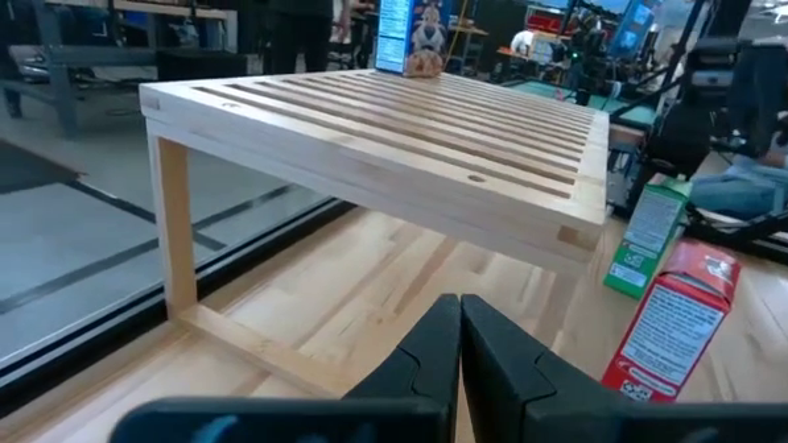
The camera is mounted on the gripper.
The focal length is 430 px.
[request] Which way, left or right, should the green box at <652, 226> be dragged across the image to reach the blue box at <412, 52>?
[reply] left
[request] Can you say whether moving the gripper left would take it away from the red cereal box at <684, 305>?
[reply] yes
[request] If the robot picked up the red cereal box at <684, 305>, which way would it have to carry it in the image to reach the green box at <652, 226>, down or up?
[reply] up
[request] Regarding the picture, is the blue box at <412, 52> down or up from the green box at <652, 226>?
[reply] up
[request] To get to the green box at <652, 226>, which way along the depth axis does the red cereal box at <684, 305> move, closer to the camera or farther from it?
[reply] farther
